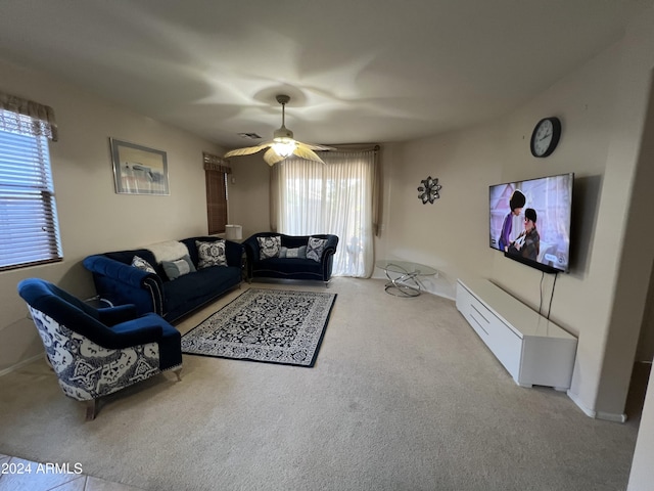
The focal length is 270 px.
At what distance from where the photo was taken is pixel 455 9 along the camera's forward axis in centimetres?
152

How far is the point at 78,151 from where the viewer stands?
267 cm

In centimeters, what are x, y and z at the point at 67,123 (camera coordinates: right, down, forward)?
(-249, -117, 256)

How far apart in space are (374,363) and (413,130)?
3.30m

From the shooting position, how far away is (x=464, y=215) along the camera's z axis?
12.5 ft

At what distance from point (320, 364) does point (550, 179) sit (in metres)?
2.45

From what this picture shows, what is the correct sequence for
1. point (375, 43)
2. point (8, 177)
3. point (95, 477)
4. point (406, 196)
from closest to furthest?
point (95, 477) → point (375, 43) → point (8, 177) → point (406, 196)

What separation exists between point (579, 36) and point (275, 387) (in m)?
3.22

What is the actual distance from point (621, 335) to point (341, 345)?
6.67ft

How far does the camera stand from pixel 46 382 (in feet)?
6.88

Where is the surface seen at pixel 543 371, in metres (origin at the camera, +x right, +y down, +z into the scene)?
(1.64, 0.96, 2.03)

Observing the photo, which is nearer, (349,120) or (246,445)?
(246,445)

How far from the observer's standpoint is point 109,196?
3006 millimetres

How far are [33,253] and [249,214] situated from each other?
3.46m

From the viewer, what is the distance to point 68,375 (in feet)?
5.49

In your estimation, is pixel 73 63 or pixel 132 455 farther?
pixel 73 63

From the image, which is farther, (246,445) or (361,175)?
(361,175)

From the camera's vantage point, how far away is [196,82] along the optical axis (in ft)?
8.01

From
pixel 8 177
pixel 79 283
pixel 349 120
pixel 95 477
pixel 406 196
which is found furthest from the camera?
pixel 406 196

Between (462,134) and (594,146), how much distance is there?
6.67 feet

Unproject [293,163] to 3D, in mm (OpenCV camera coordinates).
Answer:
(-645, -1599, 5188)

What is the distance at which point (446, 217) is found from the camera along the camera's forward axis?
13.5ft

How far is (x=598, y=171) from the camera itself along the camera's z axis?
192 cm
